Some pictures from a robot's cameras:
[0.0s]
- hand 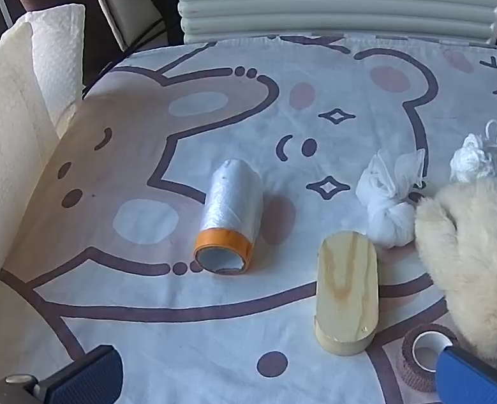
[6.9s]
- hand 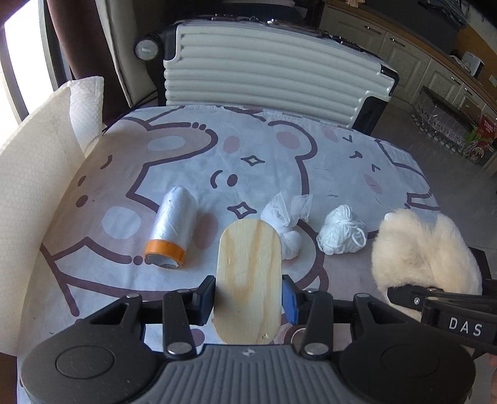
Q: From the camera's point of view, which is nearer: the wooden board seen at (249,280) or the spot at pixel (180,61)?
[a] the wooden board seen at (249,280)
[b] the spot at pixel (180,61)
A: a
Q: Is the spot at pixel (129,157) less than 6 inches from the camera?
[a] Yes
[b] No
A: b
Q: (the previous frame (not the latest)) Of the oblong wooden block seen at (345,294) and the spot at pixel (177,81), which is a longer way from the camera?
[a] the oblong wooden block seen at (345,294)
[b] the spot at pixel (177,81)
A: b
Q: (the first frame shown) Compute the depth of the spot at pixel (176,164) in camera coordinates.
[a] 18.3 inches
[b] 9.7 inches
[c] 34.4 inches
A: a
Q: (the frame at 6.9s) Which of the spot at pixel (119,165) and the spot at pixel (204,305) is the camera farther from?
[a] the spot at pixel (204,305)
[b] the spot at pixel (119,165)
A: b
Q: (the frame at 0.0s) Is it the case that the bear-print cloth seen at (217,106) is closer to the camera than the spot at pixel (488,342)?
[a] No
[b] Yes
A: a
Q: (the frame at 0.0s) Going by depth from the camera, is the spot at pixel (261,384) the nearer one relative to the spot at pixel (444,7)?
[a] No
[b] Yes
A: b
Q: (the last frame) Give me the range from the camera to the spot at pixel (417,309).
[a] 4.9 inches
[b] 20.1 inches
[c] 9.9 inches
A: a
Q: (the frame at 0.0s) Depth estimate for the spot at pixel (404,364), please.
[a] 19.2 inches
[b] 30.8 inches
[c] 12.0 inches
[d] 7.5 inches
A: c
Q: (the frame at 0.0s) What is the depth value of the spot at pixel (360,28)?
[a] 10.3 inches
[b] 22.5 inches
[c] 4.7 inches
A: b
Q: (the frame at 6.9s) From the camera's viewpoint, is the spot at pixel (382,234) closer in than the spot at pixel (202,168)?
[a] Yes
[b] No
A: a
